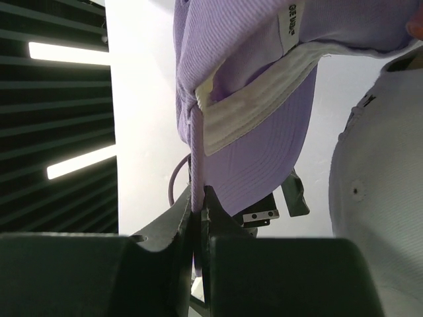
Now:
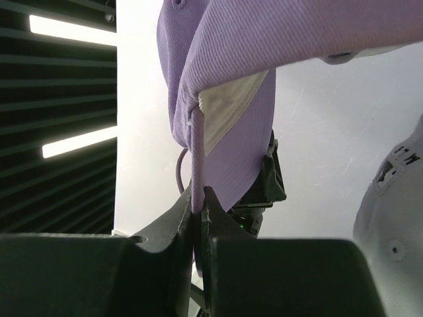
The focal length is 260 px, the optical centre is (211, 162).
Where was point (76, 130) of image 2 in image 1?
[76, 150]
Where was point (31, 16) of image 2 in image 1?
[30, 43]
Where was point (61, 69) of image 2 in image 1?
[60, 91]
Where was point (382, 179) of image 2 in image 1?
[346, 128]
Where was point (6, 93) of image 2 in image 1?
[6, 117]
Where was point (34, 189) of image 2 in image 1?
[36, 211]
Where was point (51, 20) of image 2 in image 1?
[48, 45]
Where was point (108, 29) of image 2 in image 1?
[104, 51]
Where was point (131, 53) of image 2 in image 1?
[122, 67]
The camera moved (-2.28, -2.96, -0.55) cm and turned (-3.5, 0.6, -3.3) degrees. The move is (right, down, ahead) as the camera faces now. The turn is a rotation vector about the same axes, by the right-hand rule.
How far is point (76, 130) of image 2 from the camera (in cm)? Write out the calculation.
In image 1: (76, 150)
Lens distortion: small
With the camera's turn undone = (76, 150) rotated by (3.5, -0.6, 3.3) degrees = (73, 126)
Parallax in y = 126 − 130 = -4 px, too small to triangulate
Depth by eye ≈ 231.7 cm
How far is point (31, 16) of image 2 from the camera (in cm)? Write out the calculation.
In image 1: (30, 43)
Lens distortion: small
With the camera's turn undone = (30, 43) rotated by (3.5, -0.6, 3.3) degrees = (28, 11)
Parallax in y = 11 − 16 = -5 px, too small to triangulate
Depth by eye ≈ 168.3 cm
